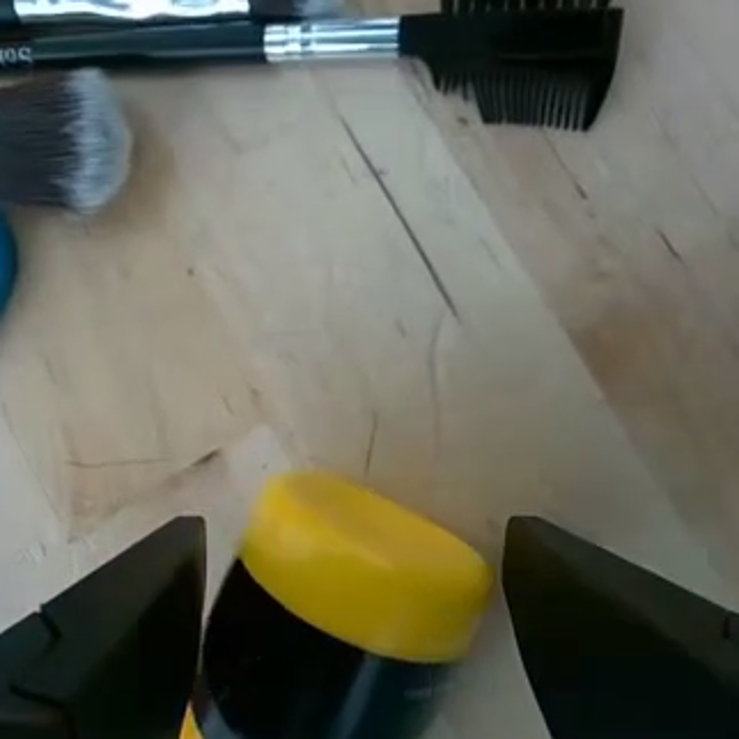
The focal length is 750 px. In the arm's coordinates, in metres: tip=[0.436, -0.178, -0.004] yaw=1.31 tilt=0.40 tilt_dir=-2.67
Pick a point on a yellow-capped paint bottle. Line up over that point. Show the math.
Yellow-capped paint bottle: at (340, 616)
Spot straight below the gripper: (360, 545)
Gap right in the image ≈ 0.001 m
Gap up in the image ≈ -0.005 m
Image right, in the arm's axes = (cos(yaw), sin(yaw)) = (cos(1.31), sin(1.31)) = (0.258, 0.966)
Image up, in the arm's axes = (-sin(yaw), cos(yaw)) = (-0.966, 0.258)
Move = gap right × image right + gap up × image up = 0.001 × (0.258, 0.966) + (-0.005) × (-0.966, 0.258) = (0.005, 0.000) m
New position = tip + move = (0.436, -0.178) + (0.005, 0.000) = (0.441, -0.178) m
Length of the move = √(0.005² + 0.000²) = 0.005 m
Already lined up (within 0.02 m)? 0.005 < 0.02, so yes
